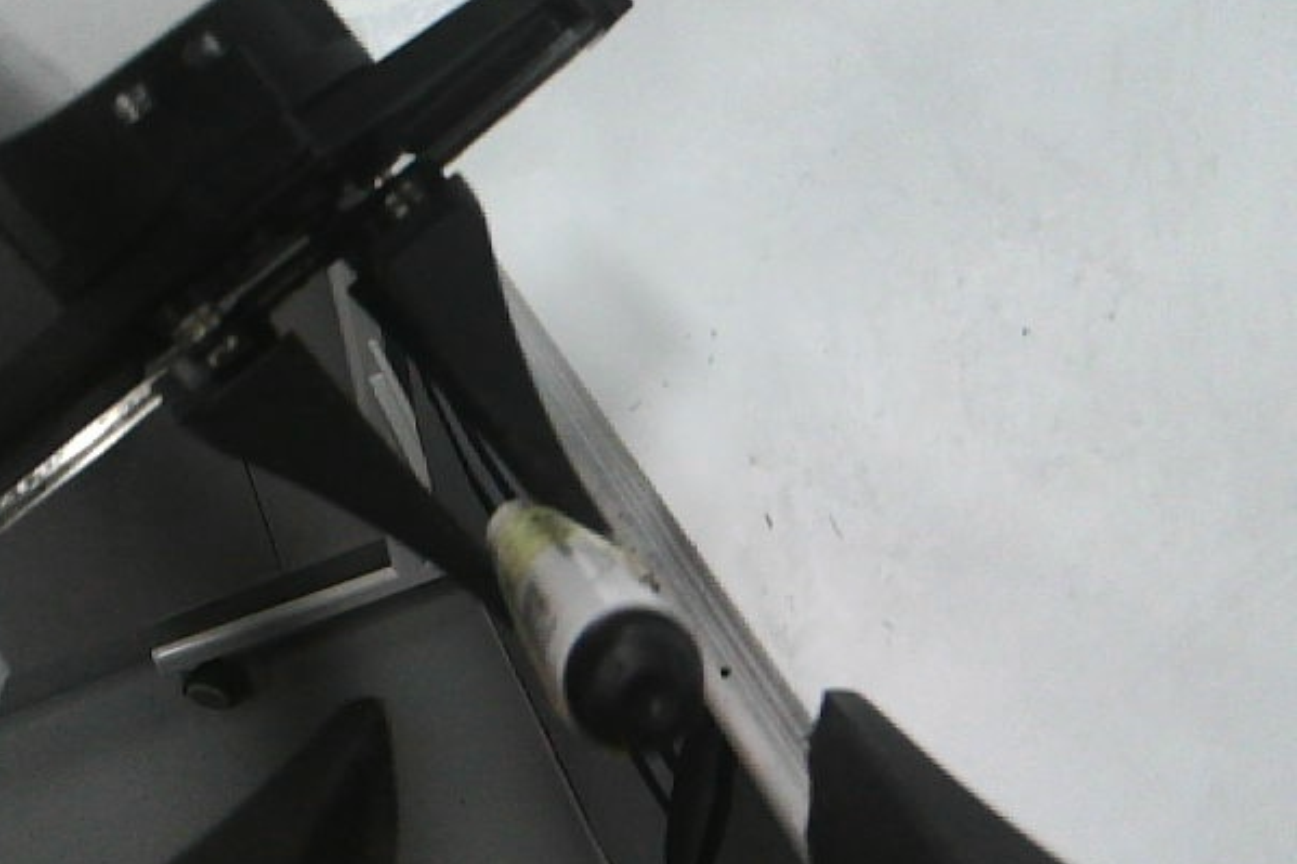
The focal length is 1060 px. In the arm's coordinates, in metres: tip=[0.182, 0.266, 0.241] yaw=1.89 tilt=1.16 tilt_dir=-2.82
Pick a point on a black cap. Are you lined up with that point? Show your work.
Black cap: at (624, 665)
Spot straight below the gripper: (618, 774)
Gap right in the image: about 0.001 m
Gap up in the image: about 0.008 m
Image right, in the arm's axes = (cos(yaw), sin(yaw)) = (cos(1.89), sin(1.89)) = (-0.314, 0.949)
Image up, in the arm's axes = (-sin(yaw), cos(yaw)) = (-0.949, -0.314)
Move = gap right * image right + gap up * image up = 0.001 * (-0.314, 0.949) + 0.008 * (-0.949, -0.314) = (-0.008, -0.002) m
New position = tip + move = (0.182, 0.266) + (-0.008, -0.002) = (0.174, 0.264) m
Length of the move = sqrt((-0.008)^2 + (-0.002)^2) = 0.008 m
Lined up (within 0.02 m)? 0.008 < 0.02, so yes
